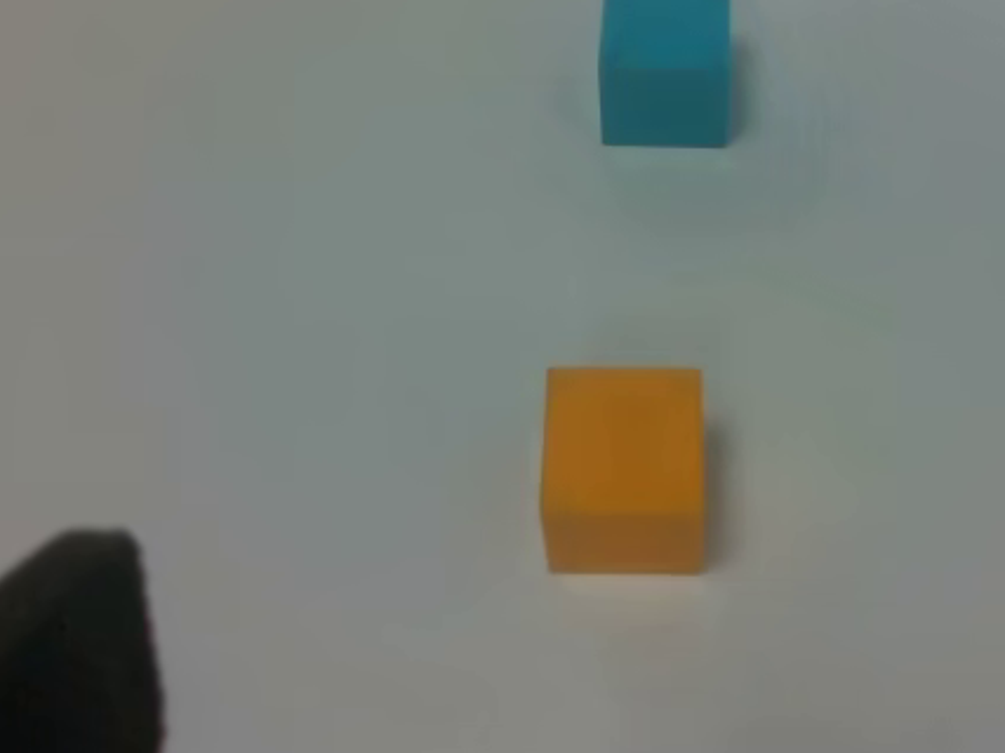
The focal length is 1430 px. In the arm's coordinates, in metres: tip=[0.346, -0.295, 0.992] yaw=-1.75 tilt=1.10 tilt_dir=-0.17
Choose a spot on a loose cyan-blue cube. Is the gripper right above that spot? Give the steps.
Loose cyan-blue cube: pixel (667, 57)
Going straight down, the gripper lands: below the image
Error right in the image ≈ 0.024 m
Error up in the image ≈ 0.229 m
Image right, in the arm's axes = (cos(yaw), sin(yaw)) = (cos(-1.75), sin(-1.75)) = (-0.178, -0.984)
Image up, in the arm's axes = (-sin(yaw), cos(yaw)) = (0.984, -0.178)
Move = error right × image right + error up × image up = 0.024 × (-0.178, -0.984) + 0.229 × (0.984, -0.178) = (0.221, -0.064) m
Target = tip + move = (0.346, -0.295) + (0.221, -0.064) = (0.567, -0.359) m
Length of the move = √(0.221² + (-0.064)²) = 0.230 m
Lined up (within 0.02 m)? 0.230 ≥ 0.02, so no
